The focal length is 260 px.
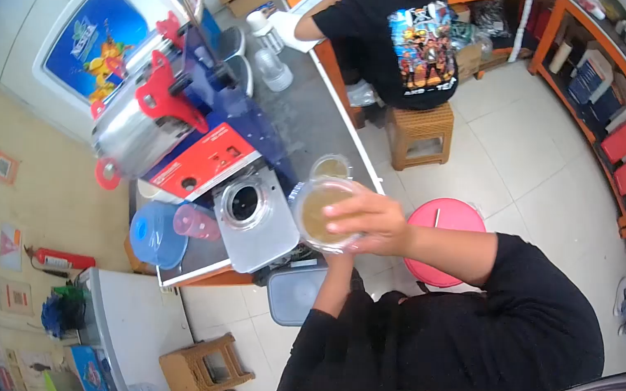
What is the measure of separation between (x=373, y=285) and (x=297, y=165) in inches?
31.53

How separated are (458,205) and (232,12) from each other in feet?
4.781

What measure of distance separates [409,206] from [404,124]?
1.526 feet

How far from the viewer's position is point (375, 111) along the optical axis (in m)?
1.524

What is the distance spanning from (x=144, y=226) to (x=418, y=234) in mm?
754

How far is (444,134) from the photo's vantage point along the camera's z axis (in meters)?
1.078

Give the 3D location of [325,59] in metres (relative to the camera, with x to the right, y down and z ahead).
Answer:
(0.046, -0.590, 0.990)

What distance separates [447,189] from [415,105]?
564mm

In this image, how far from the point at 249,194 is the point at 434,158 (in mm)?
1071

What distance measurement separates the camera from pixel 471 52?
1.121 m

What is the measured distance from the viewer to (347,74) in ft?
4.377

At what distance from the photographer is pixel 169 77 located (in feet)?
1.003

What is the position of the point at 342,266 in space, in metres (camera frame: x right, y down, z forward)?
(0.055, 0.137, 0.474)

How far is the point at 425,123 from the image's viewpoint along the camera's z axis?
3.392ft

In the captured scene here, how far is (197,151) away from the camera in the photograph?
1.341 feet

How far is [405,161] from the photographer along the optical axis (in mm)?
1361

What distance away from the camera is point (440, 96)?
0.934 m

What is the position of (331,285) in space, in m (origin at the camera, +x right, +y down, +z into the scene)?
(0.034, 0.176, 0.472)
